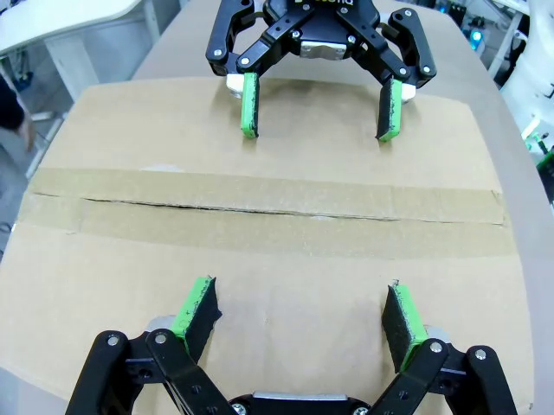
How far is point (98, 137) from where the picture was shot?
208 millimetres

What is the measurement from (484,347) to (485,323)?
84 millimetres

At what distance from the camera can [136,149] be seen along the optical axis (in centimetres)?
20.3

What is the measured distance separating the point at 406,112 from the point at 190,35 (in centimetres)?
41.7

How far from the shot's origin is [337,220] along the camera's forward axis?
0.184 metres

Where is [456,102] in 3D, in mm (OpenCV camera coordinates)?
(173, -106, 257)

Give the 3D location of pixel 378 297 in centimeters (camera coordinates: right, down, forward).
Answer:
(5.5, 4.7, 16.1)

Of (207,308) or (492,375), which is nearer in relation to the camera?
(492,375)

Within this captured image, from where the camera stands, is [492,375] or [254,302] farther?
[254,302]

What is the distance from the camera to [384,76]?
211mm

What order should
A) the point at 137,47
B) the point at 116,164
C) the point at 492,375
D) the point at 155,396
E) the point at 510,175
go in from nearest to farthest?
the point at 492,375, the point at 155,396, the point at 116,164, the point at 510,175, the point at 137,47

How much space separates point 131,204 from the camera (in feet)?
0.598

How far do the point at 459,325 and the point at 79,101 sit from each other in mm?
336

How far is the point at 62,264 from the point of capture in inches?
6.24

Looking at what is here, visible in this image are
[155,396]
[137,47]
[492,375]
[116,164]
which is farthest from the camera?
[137,47]

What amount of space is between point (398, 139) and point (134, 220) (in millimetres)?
193

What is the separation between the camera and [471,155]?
22.0 cm

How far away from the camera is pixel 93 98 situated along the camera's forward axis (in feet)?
0.762

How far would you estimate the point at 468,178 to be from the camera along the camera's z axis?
206 mm

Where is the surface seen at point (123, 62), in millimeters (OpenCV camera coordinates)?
(-558, -543, 958)

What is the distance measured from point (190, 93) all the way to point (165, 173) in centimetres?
8.0

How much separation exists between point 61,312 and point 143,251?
2.52 inches

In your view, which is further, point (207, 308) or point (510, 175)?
point (510, 175)
